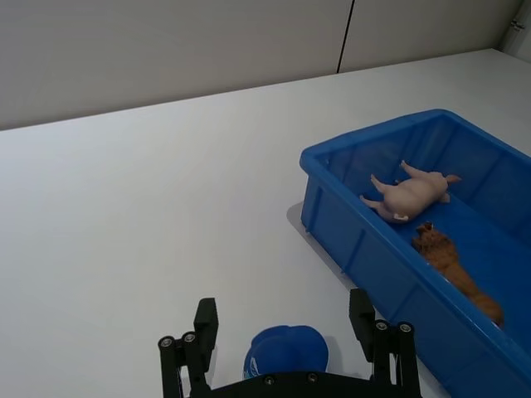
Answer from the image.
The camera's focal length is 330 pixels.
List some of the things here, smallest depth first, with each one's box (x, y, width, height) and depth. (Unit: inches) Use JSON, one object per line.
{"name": "blue cap", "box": [243, 326, 86, 53], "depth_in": 6.7}
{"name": "brown toy lion", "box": [412, 222, 92, 105], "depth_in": 9.5}
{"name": "pink toy pig", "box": [360, 161, 100, 62], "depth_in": 10.8}
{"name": "blue plastic bin", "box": [300, 109, 231, 289], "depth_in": 11.9}

